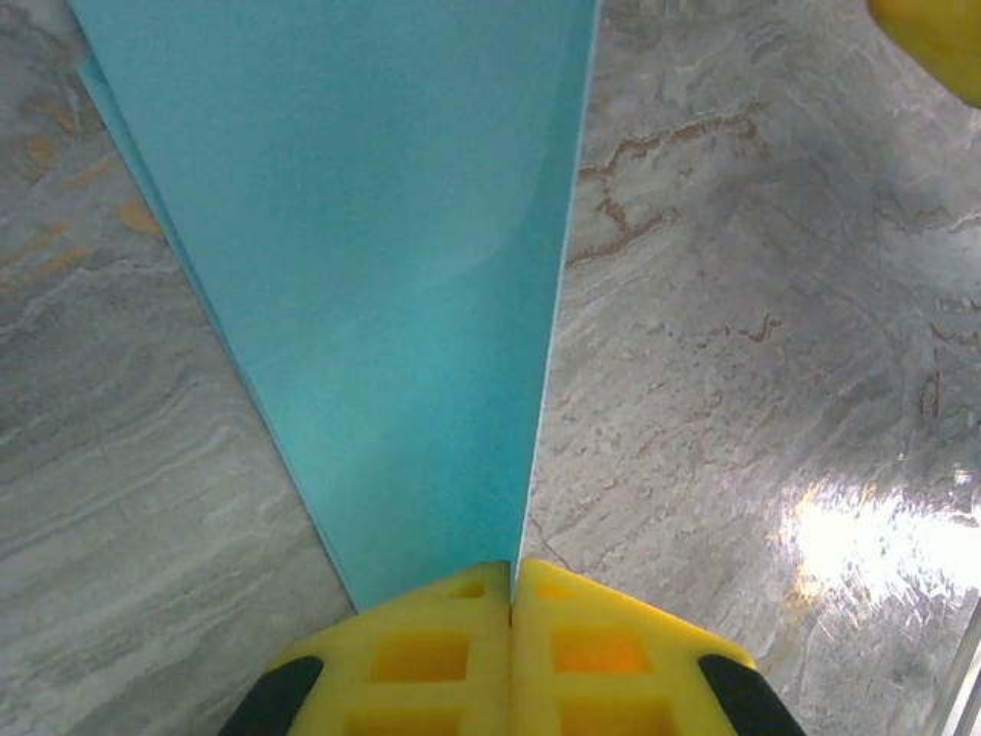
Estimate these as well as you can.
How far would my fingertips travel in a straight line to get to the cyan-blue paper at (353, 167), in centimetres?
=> 7.1 cm.
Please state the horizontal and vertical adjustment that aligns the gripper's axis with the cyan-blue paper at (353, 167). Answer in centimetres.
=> Left by 2.5 cm; up by 5.9 cm.
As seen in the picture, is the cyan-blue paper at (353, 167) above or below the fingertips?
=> Above.
